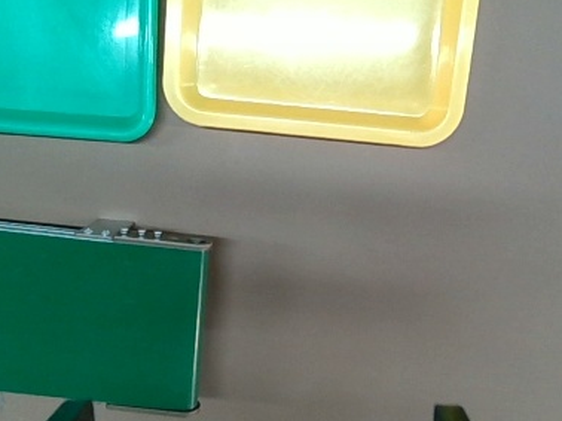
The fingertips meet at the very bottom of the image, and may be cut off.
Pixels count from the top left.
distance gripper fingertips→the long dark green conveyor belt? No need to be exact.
42 centimeters
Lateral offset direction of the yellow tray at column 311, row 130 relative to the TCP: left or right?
right
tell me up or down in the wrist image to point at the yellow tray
up
